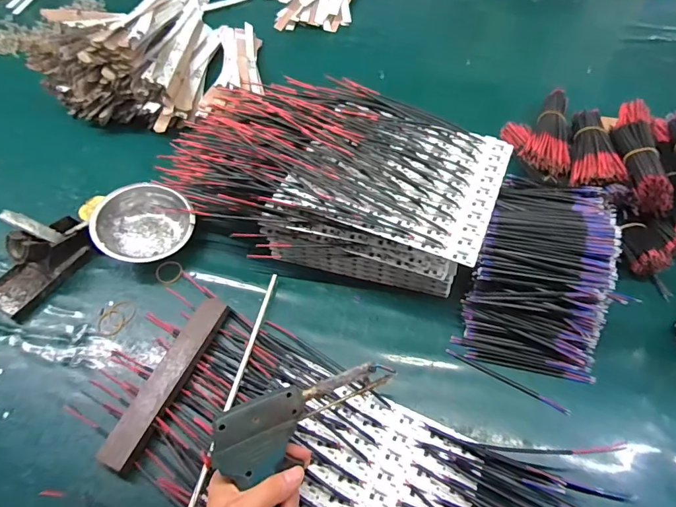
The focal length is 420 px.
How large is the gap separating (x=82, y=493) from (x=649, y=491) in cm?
56.1

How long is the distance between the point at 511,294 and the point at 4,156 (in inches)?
31.73

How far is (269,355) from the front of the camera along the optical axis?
0.507m

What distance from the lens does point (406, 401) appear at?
0.475m

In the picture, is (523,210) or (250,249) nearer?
(523,210)

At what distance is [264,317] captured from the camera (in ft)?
1.775

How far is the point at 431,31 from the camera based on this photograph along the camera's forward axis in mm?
930

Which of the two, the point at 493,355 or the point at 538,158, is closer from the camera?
the point at 493,355

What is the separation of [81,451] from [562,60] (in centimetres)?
104.0

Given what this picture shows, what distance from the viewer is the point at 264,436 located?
0.383 metres

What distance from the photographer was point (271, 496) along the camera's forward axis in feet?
1.188

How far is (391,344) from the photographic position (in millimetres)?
516

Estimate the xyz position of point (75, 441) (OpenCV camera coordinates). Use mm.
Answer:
(-276, 198, 459)

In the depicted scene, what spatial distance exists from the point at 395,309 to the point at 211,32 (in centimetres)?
70.6

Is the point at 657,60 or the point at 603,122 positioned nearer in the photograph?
the point at 603,122

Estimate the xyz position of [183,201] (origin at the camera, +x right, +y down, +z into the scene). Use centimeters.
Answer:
(-21.7, -7.4, 60.2)

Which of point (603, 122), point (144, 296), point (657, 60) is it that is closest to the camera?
point (144, 296)

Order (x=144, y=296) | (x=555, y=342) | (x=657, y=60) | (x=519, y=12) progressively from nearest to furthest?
(x=555, y=342)
(x=144, y=296)
(x=657, y=60)
(x=519, y=12)

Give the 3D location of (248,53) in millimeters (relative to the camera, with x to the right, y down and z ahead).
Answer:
(-170, -382, 805)

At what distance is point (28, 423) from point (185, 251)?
0.254m

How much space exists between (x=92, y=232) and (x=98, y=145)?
23.5cm

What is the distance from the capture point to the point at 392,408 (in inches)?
18.55

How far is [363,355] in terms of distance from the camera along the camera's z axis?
0.510 m
